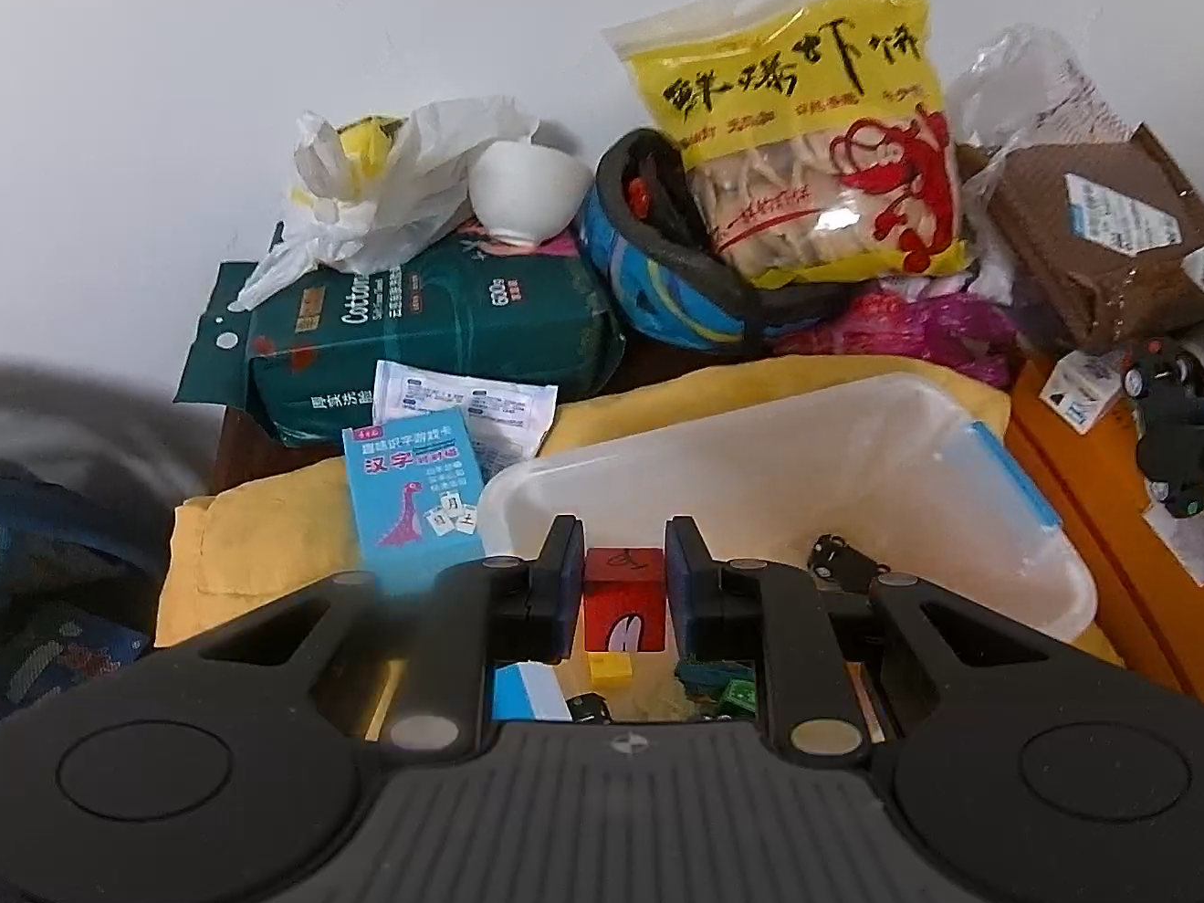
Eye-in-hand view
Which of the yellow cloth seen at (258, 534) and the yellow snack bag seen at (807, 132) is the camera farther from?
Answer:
yellow snack bag
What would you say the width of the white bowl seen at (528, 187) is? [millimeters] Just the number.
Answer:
94
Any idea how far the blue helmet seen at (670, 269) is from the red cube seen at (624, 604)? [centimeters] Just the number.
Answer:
37
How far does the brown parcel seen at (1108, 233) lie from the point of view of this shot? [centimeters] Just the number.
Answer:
45
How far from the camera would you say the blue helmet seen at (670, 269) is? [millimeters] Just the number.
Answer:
484
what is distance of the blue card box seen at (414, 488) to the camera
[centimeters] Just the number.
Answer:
39
